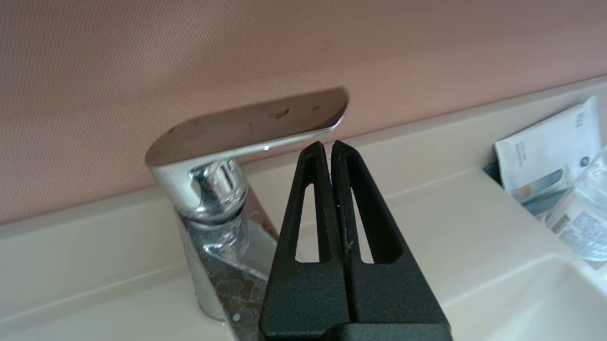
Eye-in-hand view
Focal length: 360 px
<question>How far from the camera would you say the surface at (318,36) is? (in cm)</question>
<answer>Approx. 25.3 centimeters.</answer>
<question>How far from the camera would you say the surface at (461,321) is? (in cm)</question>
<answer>Approx. 31.8 centimeters.</answer>
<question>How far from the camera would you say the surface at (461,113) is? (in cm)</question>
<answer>Approx. 34.6 centimeters.</answer>
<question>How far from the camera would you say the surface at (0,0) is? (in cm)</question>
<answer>Approx. 16.8 centimeters.</answer>
